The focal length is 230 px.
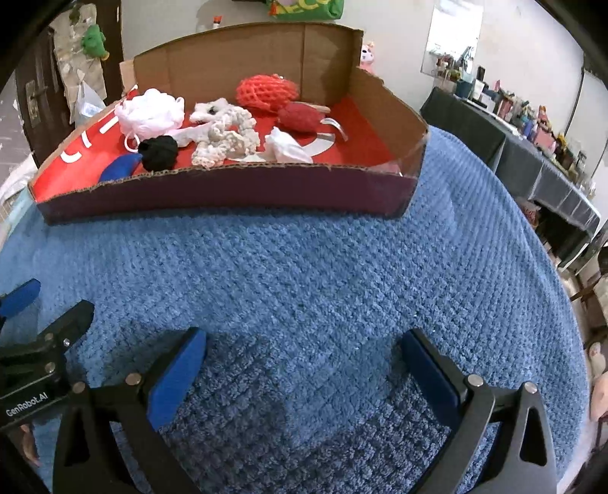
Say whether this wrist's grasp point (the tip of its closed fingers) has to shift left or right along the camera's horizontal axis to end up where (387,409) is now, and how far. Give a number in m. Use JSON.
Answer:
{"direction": "right", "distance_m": 0.035}

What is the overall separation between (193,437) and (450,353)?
0.131 m

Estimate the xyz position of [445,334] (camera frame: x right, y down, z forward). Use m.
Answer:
(0.076, 0.038, 0.105)

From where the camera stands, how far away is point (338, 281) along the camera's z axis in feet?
0.404

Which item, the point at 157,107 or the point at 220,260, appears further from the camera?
the point at 157,107

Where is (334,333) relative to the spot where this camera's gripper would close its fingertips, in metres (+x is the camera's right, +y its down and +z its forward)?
(0.013, -0.004, -0.023)

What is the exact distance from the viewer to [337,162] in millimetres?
189

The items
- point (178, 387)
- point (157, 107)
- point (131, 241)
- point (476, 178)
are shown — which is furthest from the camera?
point (476, 178)

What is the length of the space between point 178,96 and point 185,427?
0.418 meters

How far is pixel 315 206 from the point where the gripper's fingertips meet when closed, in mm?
75

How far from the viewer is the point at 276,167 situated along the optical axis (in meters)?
0.111

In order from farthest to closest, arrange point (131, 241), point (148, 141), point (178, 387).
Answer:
point (148, 141) → point (131, 241) → point (178, 387)

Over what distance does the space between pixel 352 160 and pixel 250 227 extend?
11.3 cm

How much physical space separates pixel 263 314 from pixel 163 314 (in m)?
0.055

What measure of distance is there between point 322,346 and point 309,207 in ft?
0.288

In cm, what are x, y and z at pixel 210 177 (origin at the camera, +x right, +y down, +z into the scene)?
(-5.2, -4.8, 11.6)

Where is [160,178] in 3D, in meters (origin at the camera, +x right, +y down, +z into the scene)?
(-0.084, -0.050, 0.111)

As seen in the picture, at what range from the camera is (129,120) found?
164 mm

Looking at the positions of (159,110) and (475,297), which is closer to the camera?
(475,297)

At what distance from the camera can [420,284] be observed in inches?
4.90

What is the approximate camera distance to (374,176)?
11.7 cm

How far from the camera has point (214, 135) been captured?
0.546ft

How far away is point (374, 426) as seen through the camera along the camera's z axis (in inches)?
3.13

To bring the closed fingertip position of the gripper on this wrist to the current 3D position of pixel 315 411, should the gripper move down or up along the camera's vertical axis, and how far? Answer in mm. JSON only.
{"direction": "down", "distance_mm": 26}

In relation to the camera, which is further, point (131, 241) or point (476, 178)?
point (476, 178)

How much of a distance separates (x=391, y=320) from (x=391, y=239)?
5.7 centimetres

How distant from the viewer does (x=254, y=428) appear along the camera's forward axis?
0.255 ft
